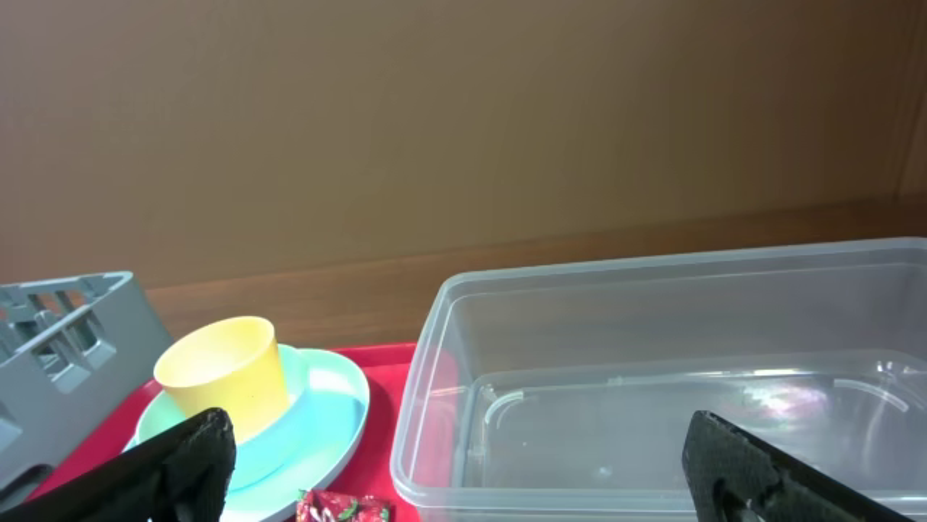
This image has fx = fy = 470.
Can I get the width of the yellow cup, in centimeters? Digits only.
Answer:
6.8
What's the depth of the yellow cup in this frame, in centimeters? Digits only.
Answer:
31.3
